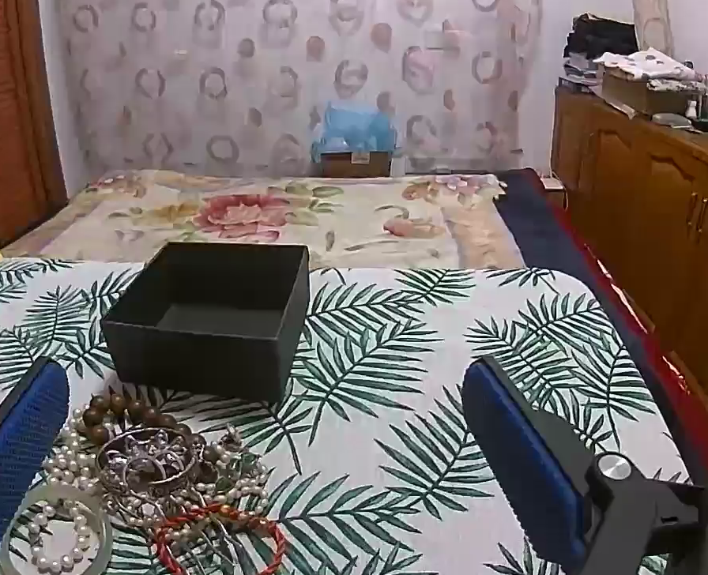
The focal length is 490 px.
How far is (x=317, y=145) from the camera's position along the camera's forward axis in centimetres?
216.6

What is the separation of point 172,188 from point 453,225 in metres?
0.874

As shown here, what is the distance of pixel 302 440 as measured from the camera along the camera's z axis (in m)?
0.298

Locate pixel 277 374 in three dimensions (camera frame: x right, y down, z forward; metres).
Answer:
(-0.048, 0.057, 0.310)

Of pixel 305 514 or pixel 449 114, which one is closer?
pixel 305 514

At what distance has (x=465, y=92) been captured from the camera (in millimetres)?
2068

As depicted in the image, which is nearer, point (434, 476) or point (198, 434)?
point (434, 476)

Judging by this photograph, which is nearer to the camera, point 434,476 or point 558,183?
point 434,476

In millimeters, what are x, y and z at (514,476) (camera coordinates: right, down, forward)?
(34, 39, 90)

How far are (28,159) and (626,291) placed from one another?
6.914 feet

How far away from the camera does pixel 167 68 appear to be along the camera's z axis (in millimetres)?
1976

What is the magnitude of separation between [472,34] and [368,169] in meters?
0.799

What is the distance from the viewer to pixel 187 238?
1.182m

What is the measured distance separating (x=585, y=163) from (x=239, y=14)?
1.667 m

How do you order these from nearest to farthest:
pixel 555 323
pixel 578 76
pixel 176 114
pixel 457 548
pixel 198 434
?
pixel 457 548 < pixel 198 434 < pixel 555 323 < pixel 578 76 < pixel 176 114

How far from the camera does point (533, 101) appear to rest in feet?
6.934

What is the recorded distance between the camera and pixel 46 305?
41.1cm

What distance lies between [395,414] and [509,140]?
2.128m

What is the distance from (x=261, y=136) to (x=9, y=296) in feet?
6.220

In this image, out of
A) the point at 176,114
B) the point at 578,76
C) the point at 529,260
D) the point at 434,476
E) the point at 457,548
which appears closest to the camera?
the point at 457,548

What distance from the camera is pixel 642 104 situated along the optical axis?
1422 millimetres

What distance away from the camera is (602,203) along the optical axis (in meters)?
1.783

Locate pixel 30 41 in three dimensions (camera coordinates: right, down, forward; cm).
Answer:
(-96.9, -74.3, 110.1)
